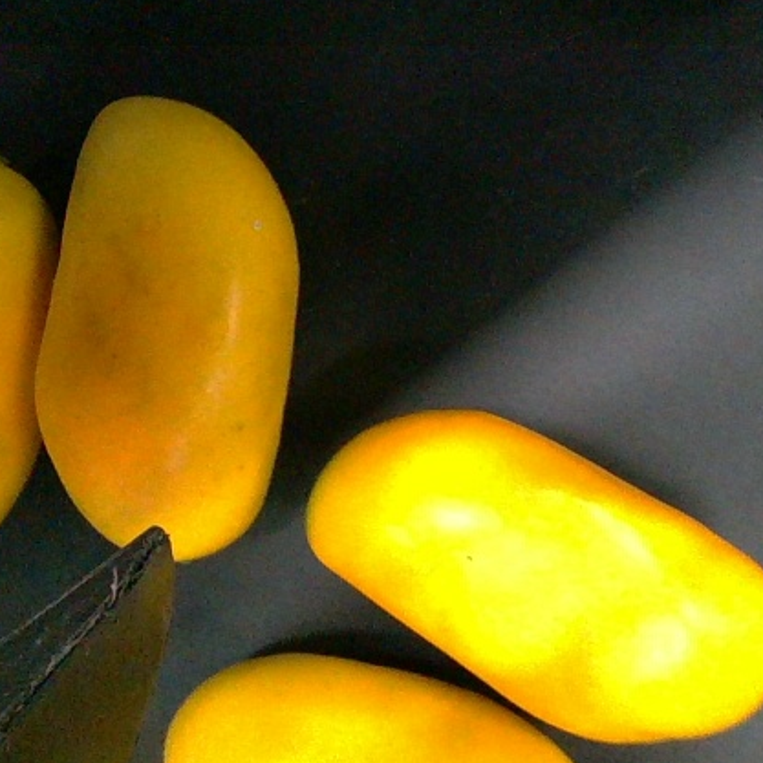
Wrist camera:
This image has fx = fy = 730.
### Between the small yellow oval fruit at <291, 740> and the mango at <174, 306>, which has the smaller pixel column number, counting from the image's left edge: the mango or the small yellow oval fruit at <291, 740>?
the mango

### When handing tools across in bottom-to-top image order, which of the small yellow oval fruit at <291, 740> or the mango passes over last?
the mango

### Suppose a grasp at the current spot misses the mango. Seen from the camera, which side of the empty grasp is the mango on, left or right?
left

